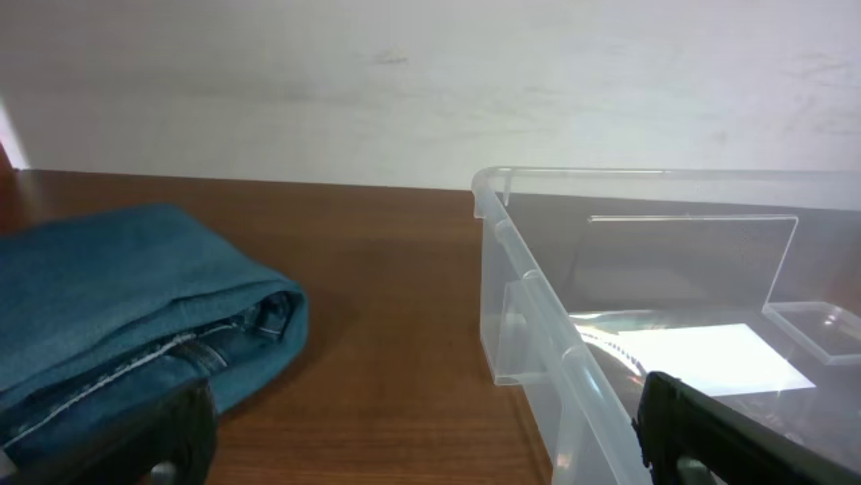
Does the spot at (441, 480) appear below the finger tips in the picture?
Yes.
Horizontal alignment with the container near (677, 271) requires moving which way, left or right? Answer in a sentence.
The container lies to the gripper's right.
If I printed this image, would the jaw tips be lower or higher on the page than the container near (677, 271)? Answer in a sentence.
In the image, the jaw tips appear lower than the container near (677, 271).
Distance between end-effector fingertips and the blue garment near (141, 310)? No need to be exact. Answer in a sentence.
The gap from the gripper tips to the blue garment is around 10 in.
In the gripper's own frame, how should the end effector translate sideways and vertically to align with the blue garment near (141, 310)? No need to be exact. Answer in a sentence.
To line the gripper up with the blue garment near (141, 310) in its own frame, it should move 7 in left and 3 in down.
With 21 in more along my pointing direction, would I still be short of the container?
No.
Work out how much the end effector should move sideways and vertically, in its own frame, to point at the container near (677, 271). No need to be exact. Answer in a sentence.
To line the gripper up with the container near (677, 271) in its own frame, it should move 9 in right and 5 in down.
